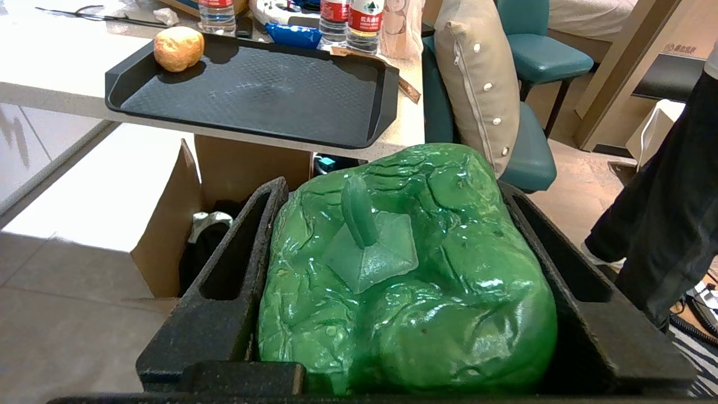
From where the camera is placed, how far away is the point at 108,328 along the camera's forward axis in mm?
1077

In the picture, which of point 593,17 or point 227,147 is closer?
point 227,147

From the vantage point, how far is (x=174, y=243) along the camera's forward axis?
1044 mm

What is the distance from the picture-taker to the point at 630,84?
1723mm

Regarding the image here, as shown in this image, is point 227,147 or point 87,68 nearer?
point 87,68

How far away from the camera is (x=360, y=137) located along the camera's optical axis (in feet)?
1.735

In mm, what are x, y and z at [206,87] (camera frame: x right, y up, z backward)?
(-244, 180, -571)

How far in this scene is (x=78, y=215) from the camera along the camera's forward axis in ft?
4.499

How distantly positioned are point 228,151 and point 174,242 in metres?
0.350

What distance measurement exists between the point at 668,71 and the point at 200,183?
2103mm

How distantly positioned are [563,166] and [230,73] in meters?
1.799

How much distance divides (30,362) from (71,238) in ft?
1.499

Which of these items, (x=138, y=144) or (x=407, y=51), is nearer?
(x=407, y=51)

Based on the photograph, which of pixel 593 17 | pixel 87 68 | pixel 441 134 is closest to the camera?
pixel 87 68

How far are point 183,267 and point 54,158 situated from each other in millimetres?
837

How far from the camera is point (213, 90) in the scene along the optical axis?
568 mm

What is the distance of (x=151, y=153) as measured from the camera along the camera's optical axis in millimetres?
1648

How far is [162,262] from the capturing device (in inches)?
38.19

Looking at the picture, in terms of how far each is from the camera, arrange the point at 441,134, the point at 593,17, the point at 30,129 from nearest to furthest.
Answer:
the point at 441,134
the point at 30,129
the point at 593,17

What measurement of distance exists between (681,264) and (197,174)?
1.511 meters

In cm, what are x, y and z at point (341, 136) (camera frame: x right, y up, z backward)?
(-2.7, 9.3, -52.1)

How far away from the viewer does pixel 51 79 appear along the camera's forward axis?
0.540 metres

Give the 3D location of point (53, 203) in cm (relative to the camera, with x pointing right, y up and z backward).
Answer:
(-119.2, -0.9, -139.7)
